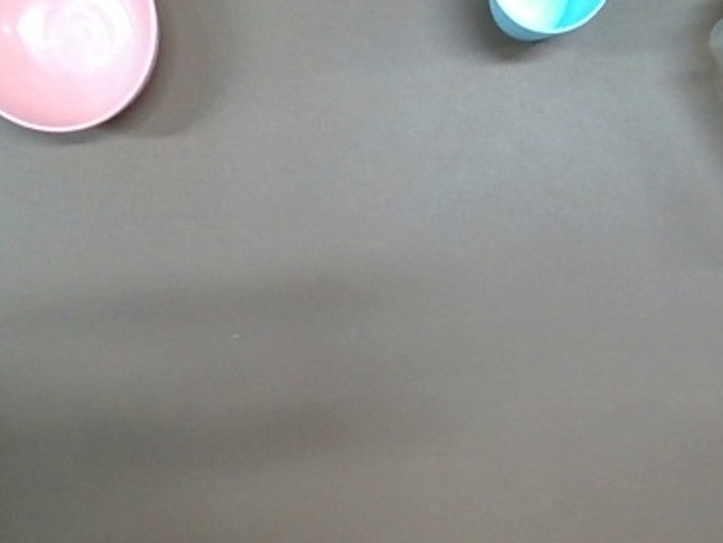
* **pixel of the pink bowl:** (48, 14)
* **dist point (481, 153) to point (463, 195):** 32 millimeters
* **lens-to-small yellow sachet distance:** no small yellow sachet visible
